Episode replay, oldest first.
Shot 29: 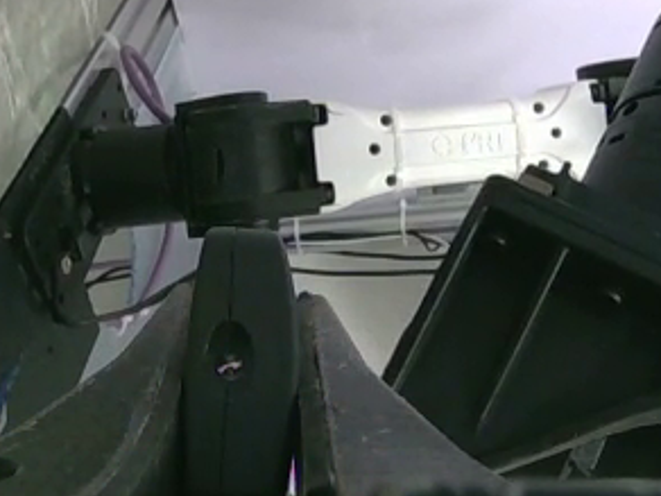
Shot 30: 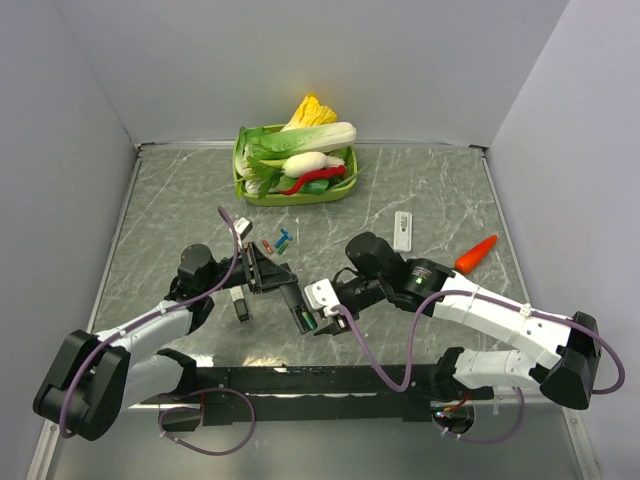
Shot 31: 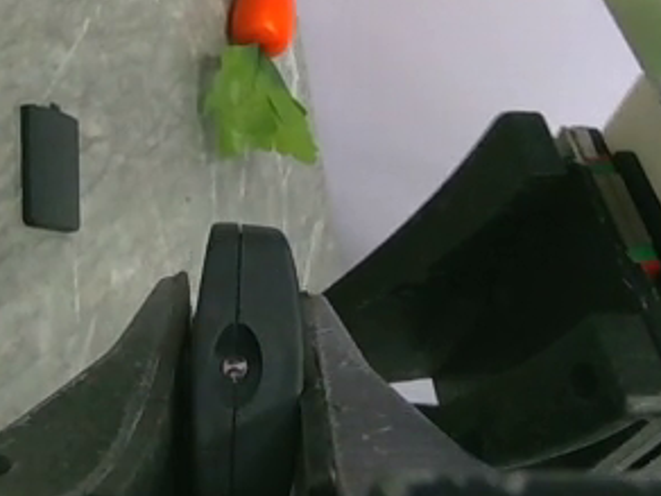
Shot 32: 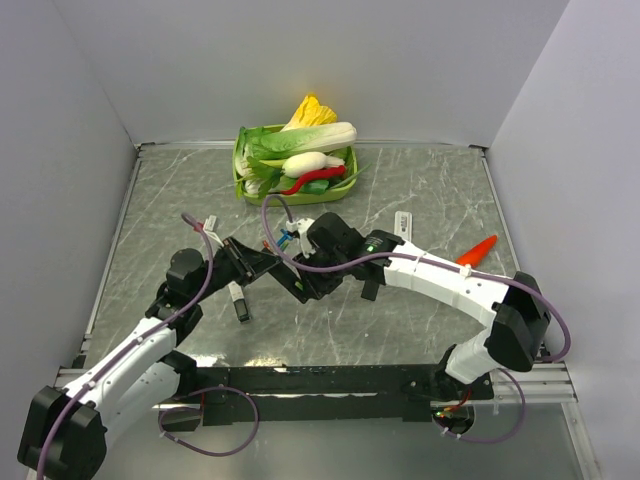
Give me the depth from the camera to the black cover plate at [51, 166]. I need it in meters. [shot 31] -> 0.41
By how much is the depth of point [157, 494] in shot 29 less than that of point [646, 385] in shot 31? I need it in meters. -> 0.08
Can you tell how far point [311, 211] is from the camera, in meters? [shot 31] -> 0.75
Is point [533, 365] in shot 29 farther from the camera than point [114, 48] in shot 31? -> no
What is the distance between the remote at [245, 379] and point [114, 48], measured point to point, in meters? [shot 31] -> 0.41
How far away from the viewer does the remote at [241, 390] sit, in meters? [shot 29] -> 0.10
